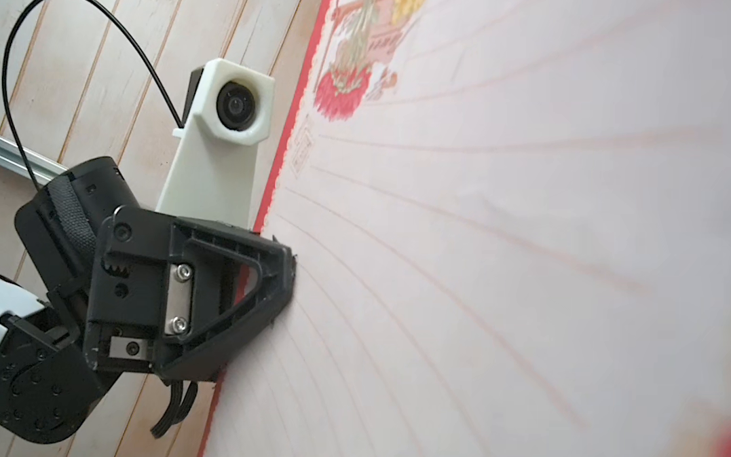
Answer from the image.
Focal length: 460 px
1. Less than 30 cm from the camera: is that where pixel (56,154) is?
nope
2. Please tell me the depth of pixel (115,368) as seen from the camera. [centimeters] Digits only.
18.2
3. What is the distance between the camera and pixel (526,81) in centimeters? Digits only.
7.2
4. What is the true 3D distance from pixel (526,81) to pixel (161,42) in centimeters? Digits only.
58.8
5. Tell me the distance from the viewpoint to pixel (161,42). [centimeters] Digits only.
55.2
6. What distance is pixel (309,126) from the camera at in centimeters? Digits only.
17.5
7. Which is nearer in depth, pixel (495,126) or pixel (191,341)?
pixel (495,126)
8. I'd like to know the distance between pixel (309,126) and pixel (115,368). [centimeters] Digits only.
13.0
